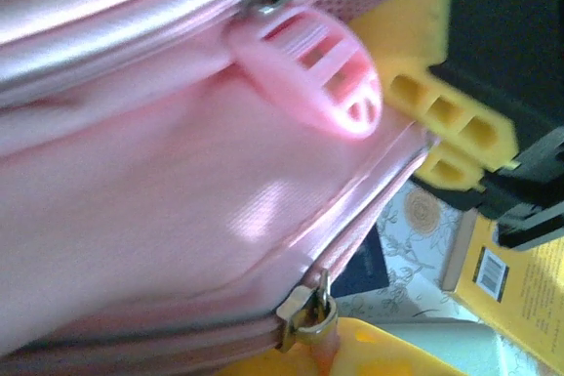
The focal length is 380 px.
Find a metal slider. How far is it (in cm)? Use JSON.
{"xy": [308, 313], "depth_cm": 7.9}
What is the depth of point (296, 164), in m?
0.078
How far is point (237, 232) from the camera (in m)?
0.070
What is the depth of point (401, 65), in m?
0.098
